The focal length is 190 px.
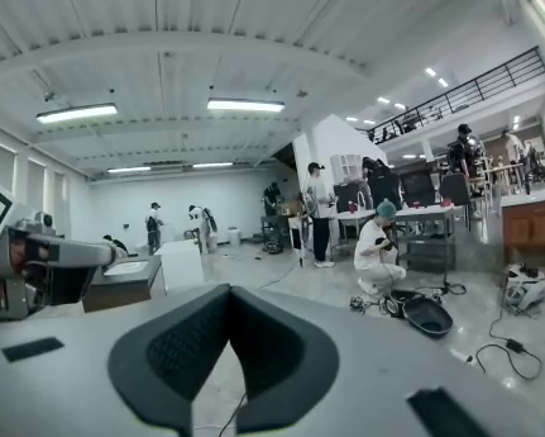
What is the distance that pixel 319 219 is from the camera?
345.2 centimetres

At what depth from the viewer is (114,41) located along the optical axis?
3.095 feet

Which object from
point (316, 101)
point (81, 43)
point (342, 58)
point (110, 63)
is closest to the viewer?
point (81, 43)

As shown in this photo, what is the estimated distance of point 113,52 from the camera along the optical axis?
1003 mm

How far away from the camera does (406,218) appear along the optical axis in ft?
8.139

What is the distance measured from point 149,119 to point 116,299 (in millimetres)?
3258

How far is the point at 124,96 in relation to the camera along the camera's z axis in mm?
1918

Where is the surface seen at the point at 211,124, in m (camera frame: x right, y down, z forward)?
(-1.191, -1.904, 3.451)

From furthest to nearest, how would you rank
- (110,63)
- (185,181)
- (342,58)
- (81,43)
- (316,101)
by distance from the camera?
1. (185,181)
2. (316,101)
3. (342,58)
4. (110,63)
5. (81,43)

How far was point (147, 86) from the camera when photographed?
1.904m

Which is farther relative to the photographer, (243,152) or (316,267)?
(243,152)

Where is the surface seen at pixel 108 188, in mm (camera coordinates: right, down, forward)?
(-4276, -672, 3824)

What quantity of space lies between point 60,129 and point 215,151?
377.3 centimetres

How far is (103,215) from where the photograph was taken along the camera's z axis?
381.6 cm

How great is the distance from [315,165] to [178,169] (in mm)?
3592

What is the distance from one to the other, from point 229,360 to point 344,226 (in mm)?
3393

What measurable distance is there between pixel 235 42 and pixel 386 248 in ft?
9.165

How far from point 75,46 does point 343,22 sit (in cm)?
299.6

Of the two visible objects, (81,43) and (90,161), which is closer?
(81,43)

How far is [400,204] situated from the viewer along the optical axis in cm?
306.2

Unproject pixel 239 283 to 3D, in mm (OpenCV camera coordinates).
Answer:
(-507, 1065, 3086)

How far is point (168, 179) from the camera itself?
455.9 centimetres

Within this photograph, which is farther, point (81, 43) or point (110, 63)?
point (110, 63)
